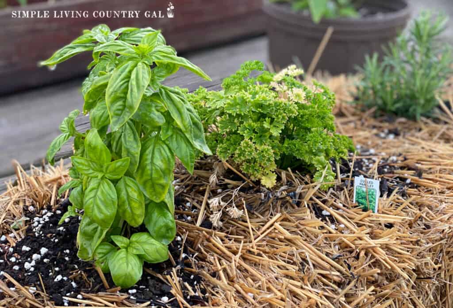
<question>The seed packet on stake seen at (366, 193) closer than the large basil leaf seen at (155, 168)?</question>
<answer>No</answer>
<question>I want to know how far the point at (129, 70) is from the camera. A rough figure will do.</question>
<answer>94 cm</answer>
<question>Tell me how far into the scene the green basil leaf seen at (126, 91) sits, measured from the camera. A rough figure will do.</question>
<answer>93 cm</answer>
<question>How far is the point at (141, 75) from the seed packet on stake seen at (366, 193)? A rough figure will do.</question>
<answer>42 cm</answer>
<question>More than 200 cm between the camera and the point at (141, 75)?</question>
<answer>No</answer>
